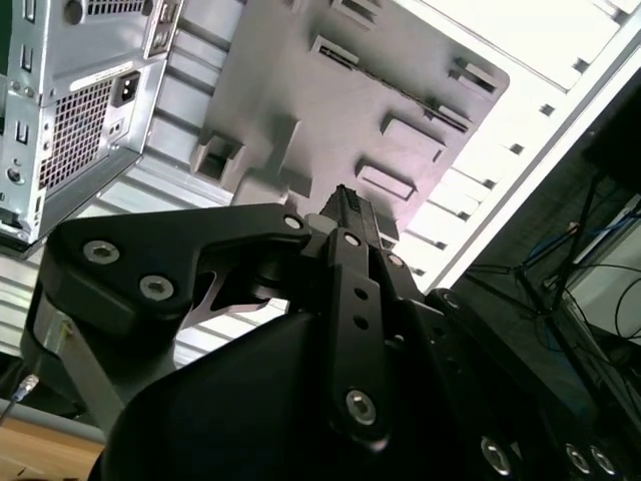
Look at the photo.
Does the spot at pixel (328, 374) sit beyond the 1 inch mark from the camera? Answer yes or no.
yes
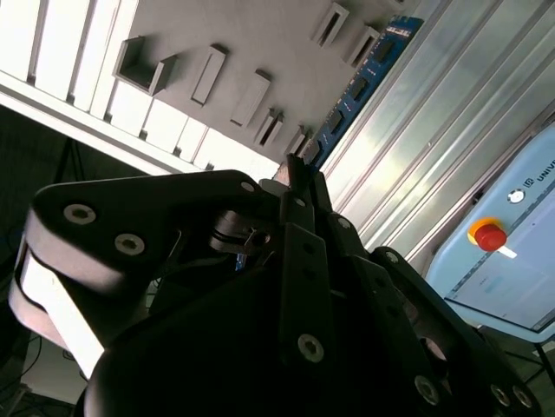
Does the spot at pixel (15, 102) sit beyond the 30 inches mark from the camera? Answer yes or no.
no
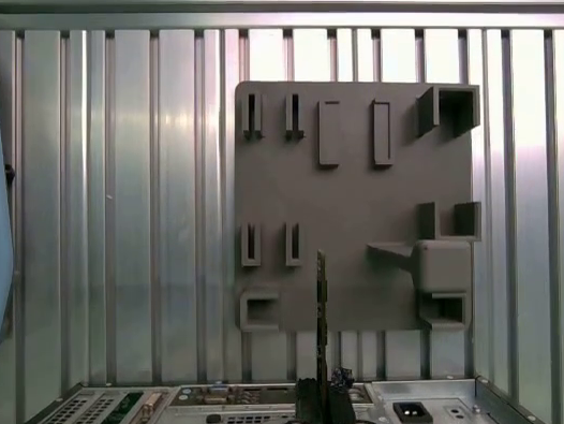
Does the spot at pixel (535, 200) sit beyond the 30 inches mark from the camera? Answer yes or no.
no
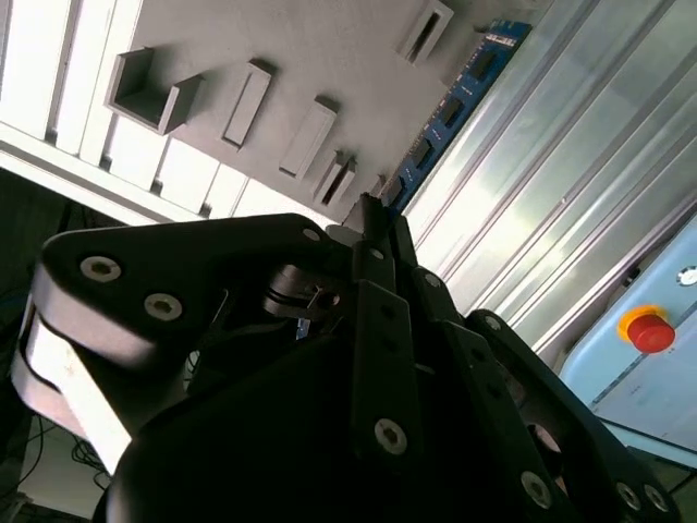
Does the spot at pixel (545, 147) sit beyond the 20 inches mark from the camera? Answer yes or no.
no
